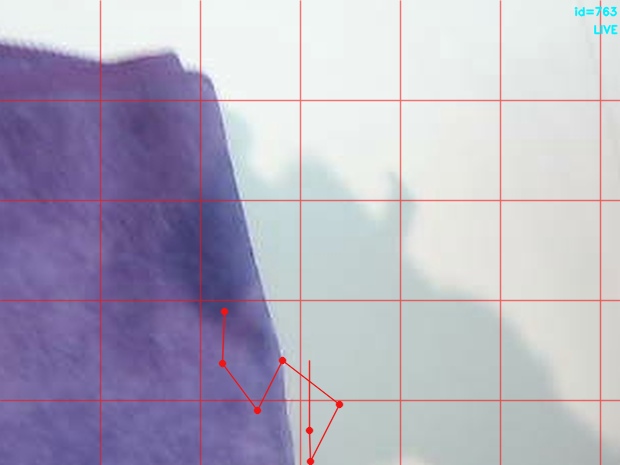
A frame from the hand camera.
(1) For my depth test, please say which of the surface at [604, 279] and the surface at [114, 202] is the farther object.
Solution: The surface at [604, 279]
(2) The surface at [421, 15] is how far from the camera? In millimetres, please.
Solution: 448 millimetres
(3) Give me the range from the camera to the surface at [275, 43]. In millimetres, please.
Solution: 369 millimetres
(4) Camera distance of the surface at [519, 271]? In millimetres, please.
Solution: 461 millimetres
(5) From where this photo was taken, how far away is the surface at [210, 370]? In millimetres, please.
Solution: 274 millimetres
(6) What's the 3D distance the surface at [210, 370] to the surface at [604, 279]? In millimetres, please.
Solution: 309 millimetres
